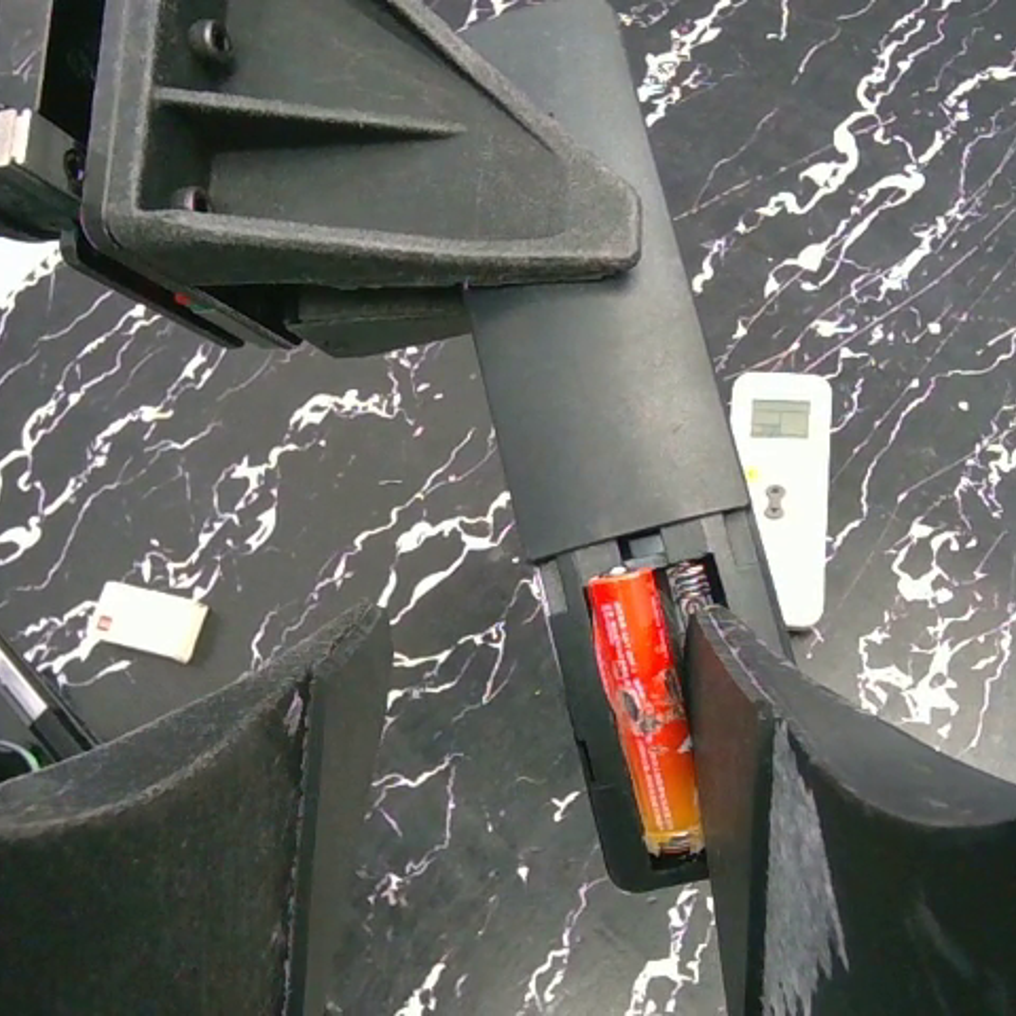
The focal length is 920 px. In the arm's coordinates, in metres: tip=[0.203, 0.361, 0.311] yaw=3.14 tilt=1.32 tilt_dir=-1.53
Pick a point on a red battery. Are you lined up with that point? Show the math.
Red battery: pixel (644, 710)
Spot straight below the gripper: (533, 626)
Error right in the image: about 0.018 m
Error up in the image: about -0.016 m
Image right, in the arm's axes = (cos(yaw), sin(yaw)) = (cos(3.14), sin(3.14)) = (-1.000, 0.002)
Image up, in the arm's axes = (-sin(yaw), cos(yaw)) = (-0.002, -1.000)
Move = error right * image right + error up * image up = 0.018 * (-1.000, 0.002) + (-0.016) * (-0.002, -1.000) = (-0.018, 0.016) m
Goal = tip + move = (0.203, 0.361) + (-0.018, 0.016) = (0.185, 0.377) m
Distance to move = sqrt((-0.018)^2 + 0.016^2) = 0.024 m
Lined up (within 0.02 m)? 0.024 >= 0.02, so no
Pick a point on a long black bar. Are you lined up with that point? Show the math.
Long black bar: pixel (604, 405)
Spot straight below the gripper: (533, 626)
Error right in the image: about 0.015 m
Error up in the image: about 0.030 m
Image right, in the arm's axes = (cos(yaw), sin(yaw)) = (cos(3.14), sin(3.14)) = (-1.000, 0.002)
Image up, in the arm's axes = (-sin(yaw), cos(yaw)) = (-0.002, -1.000)
Move = error right * image right + error up * image up = 0.015 * (-1.000, 0.002) + 0.030 * (-0.002, -1.000) = (-0.015, -0.030) m
Goal = tip + move = (0.203, 0.361) + (-0.015, -0.030) = (0.188, 0.331) m
Distance to move = sqrt((-0.015)^2 + (-0.030)^2) = 0.034 m
Lined up (within 0.02 m)? 0.034 >= 0.02, so no
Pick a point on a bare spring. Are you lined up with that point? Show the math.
Bare spring: pixel (697, 578)
Spot straight below the gripper: (533, 626)
Error right in the image: about 0.028 m
Error up in the image: about 0.004 m
Image right, in the arm's axes = (cos(yaw), sin(yaw)) = (cos(3.14), sin(3.14)) = (-1.000, 0.002)
Image up, in the arm's axes = (-sin(yaw), cos(yaw)) = (-0.002, -1.000)
Move = error right * image right + error up * image up = 0.028 * (-1.000, 0.002) + 0.004 * (-0.002, -1.000) = (-0.028, -0.004) m
Goal = tip + move = (0.203, 0.361) + (-0.028, -0.004) = (0.175, 0.357) m
Distance to move = sqrt((-0.028)^2 + (-0.004)^2) = 0.028 m
Lined up (within 0.02 m)? 0.028 >= 0.02, so no
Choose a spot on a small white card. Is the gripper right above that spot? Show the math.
Small white card: pixel (149, 619)
Spot straight below the gripper: (533, 626)
Error right in the image: about -0.268 m
Error up in the image: about 0.112 m
Image right, in the arm's axes = (cos(yaw), sin(yaw)) = (cos(3.14), sin(3.14)) = (-1.000, 0.002)
Image up, in the arm's axes = (-sin(yaw), cos(yaw)) = (-0.002, -1.000)
Move = error right * image right + error up * image up = -0.268 * (-1.000, 0.002) + 0.112 * (-0.002, -1.000) = (0.268, -0.113) m
Goal = tip + move = (0.203, 0.361) + (0.268, -0.113) = (0.471, 0.248) m
Distance to move = sqrt(0.268^2 + (-0.113)^2) = 0.291 m
Lined up (within 0.02 m)? 0.291 >= 0.02, so no
